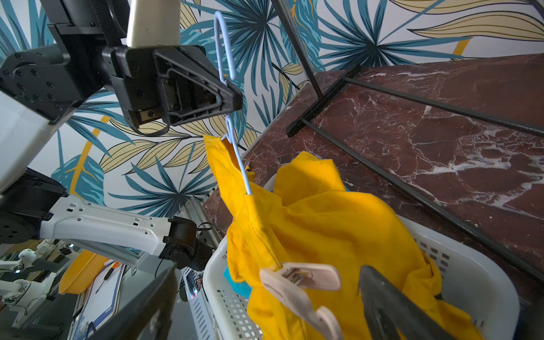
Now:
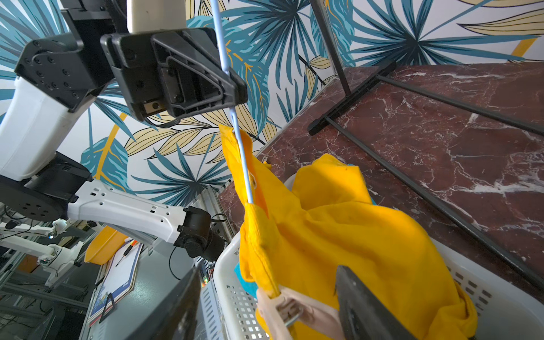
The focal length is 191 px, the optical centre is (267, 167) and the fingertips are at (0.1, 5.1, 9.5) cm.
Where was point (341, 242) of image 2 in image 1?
[321, 229]
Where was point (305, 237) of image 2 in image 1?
[288, 231]
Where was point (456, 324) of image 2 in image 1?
[422, 283]
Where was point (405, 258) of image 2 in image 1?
[377, 235]
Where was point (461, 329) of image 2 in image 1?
[427, 287]
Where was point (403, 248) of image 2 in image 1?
[374, 226]
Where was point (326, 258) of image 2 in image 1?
[309, 248]
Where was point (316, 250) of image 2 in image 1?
[299, 239]
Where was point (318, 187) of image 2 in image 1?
[297, 183]
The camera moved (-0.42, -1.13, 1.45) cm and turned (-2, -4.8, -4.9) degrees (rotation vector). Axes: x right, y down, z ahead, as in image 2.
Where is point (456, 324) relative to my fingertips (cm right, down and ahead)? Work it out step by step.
Match in image 1: (422, 283)
Lens distortion: small, but non-square pixels can throw off triangulation
Depth by eye ≈ 16.6 cm
Right of the camera ≈ 16.4 cm
Down from the camera ≈ 12.7 cm
From the fingertips = (right, down, depth) - fingertips = (16.4, 12.7, 16.6) - (0.1, 5.1, 9.5) = (16.3, 7.6, 7.1) cm
If I closed now, would that point be between the fingertips? no
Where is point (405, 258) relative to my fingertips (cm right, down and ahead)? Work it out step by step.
Match in image 1: (377, 235)
Lens distortion: small
Corrected for the turn = (377, 235) rotated by (2, 4.8, 4.9) degrees = (391, 241)
Shift in y = 241 - 258 = -17 px
Pixels from centre = 241 - 167 = 74 px
Depth = (focal length * move down - pixels from centre * move ahead) / shift = (191 * (-1.13) - 74 * 1.45) / (-17) = (-215.83 - 107.3) / (-17) = -323.13 / (-17) = 19.0 cm
Right of the camera ≈ 13.8 cm
Down from the camera ≈ 8.5 cm
From the fingertips = (right, down, depth) - fingertips = (13.8, 8.5, 19.0) - (0.1, 5.1, 9.5) = (13.7, 3.4, 9.5) cm
If I closed now, would that point be between the fingertips? no
